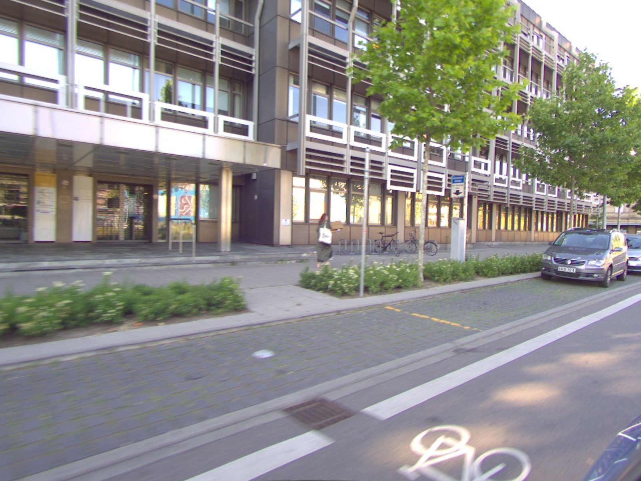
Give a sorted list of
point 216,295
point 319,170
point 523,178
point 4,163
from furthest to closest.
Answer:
1. point 523,178
2. point 319,170
3. point 4,163
4. point 216,295

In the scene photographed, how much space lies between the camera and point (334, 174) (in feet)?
59.9

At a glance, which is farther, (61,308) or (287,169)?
(287,169)

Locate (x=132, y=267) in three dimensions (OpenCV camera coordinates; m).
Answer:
(-4.80, 0.67, 10.06)

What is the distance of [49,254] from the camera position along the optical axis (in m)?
9.80

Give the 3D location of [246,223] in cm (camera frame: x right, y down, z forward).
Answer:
(-332, -74, 1779)

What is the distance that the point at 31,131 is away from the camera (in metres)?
8.24

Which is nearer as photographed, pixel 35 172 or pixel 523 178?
pixel 35 172

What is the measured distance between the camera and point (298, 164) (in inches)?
610

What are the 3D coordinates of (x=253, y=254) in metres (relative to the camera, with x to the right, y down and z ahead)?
(-2.16, 0.44, 12.70)

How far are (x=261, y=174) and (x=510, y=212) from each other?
2598cm

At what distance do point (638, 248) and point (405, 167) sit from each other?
9.82 meters

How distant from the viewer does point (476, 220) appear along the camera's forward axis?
1028 inches

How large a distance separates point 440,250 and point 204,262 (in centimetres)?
1441

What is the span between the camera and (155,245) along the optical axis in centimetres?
1331

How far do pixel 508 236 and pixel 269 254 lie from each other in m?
27.5

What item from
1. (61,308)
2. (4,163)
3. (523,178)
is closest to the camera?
(61,308)

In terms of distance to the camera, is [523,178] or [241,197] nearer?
[241,197]

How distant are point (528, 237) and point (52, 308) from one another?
38930mm

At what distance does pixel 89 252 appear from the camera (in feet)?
34.5

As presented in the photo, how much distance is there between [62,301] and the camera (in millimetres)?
4901

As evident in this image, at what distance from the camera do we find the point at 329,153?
54.2ft

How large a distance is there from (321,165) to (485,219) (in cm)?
2058
